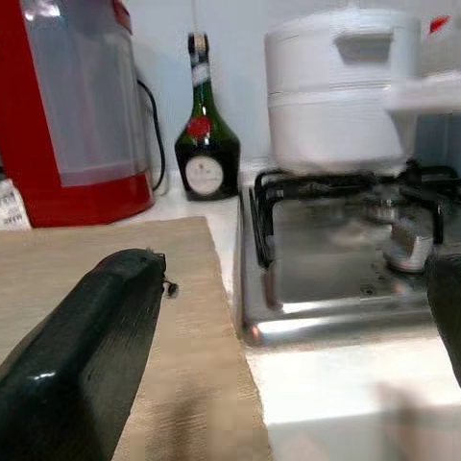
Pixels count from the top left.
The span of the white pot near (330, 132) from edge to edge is 3.4 inches.
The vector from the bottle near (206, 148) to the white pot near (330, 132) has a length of 7.5 inches.
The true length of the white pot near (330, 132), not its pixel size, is 6.5 inches.
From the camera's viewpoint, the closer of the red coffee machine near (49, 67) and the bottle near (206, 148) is the red coffee machine.
